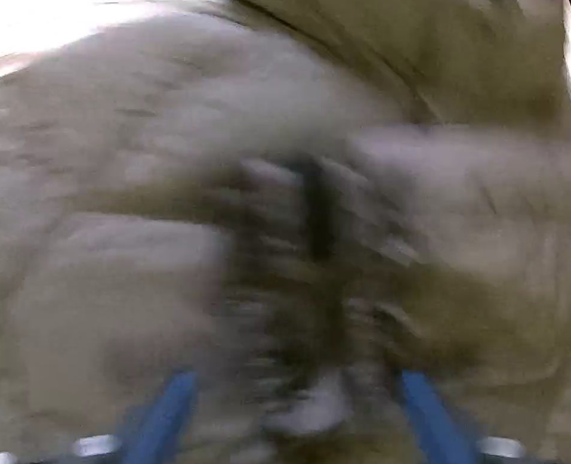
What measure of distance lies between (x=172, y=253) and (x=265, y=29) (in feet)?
0.379

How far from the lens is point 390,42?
160mm

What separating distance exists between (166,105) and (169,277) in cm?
7.4

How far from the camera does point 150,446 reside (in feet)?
0.243

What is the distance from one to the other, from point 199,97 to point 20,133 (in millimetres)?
88

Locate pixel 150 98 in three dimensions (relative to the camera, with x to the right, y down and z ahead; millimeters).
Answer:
(-58, -59, 145)

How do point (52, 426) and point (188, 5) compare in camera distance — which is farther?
point (188, 5)

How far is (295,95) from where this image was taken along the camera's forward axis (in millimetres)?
151

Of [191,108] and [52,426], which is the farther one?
[191,108]

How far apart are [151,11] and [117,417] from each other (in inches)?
7.41

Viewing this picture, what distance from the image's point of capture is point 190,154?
139 mm

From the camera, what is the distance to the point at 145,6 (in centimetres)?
15.7

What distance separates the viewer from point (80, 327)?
0.385ft

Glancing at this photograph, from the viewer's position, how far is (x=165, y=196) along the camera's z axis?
13.5cm

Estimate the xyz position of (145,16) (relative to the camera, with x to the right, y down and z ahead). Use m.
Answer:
(-0.071, -0.113, 0.156)

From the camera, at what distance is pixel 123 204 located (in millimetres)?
133

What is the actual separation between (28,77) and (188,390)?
6.66 inches

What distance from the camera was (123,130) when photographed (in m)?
0.140

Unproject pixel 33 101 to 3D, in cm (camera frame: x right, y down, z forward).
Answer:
(-12.1, -6.7, 13.9)

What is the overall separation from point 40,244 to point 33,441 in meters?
0.079
